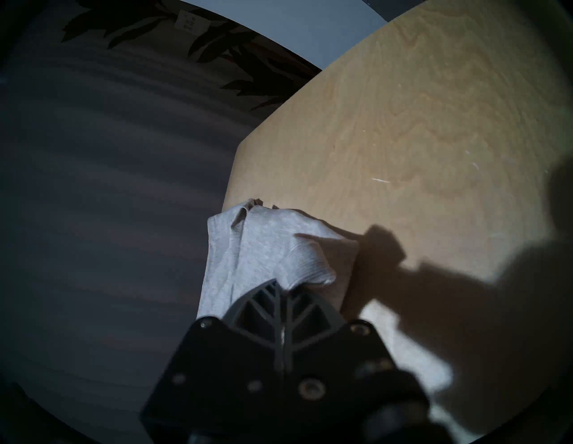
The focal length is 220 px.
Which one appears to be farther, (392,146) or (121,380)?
(121,380)

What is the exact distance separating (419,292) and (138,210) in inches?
40.50

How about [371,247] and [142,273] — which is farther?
[142,273]

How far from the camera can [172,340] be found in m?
0.958

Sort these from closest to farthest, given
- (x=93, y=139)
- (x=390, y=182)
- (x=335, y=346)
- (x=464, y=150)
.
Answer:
(x=335, y=346) → (x=464, y=150) → (x=390, y=182) → (x=93, y=139)

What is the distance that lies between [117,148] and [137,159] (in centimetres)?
9.7

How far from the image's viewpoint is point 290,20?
0.380 metres

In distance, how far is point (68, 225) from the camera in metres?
0.742

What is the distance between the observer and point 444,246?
10.0 cm

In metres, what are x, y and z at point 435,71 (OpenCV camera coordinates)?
(0.098, -0.096, 0.118)

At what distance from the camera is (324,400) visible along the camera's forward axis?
47 millimetres

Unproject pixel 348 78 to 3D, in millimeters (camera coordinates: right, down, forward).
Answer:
(64, -141, 202)

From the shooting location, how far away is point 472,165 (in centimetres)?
9.4

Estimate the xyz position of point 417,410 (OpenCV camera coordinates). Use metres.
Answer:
(0.032, 0.045, 0.041)

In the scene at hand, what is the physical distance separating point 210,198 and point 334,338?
3.325 feet

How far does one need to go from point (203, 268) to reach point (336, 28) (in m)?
1.006

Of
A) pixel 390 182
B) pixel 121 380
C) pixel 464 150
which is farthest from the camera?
pixel 121 380

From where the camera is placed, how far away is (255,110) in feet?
3.536

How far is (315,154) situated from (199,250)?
2.982 feet

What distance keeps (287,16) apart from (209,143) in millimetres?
716

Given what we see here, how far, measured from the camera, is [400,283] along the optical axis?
0.117 metres

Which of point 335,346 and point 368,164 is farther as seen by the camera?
point 368,164

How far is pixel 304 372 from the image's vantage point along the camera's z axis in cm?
5.5
